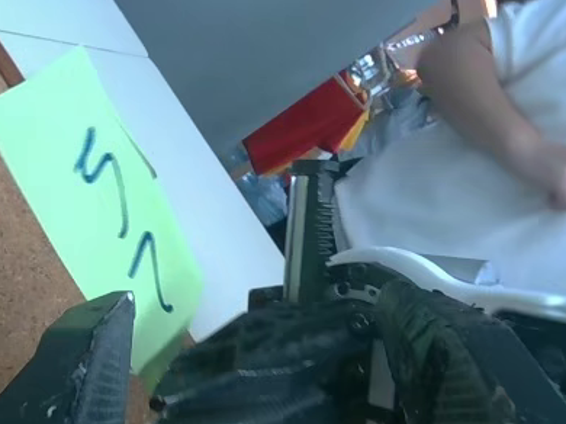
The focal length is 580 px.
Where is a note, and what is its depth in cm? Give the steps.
Location: (105, 198)
Edges: (29, 80), (179, 337)
Size in the image = √((179 - 29)² + (337 - 80)²) = 298 px
Actual size ≈ 7.0 cm
Distance = focal length × actual size / size in the image = 580 × 7.0 / 298 = 13.6 cm
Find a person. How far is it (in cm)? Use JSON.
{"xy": [502, 154], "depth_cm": 79.2}
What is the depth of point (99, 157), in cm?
13.2
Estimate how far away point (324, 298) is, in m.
0.168
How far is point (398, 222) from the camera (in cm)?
85.6
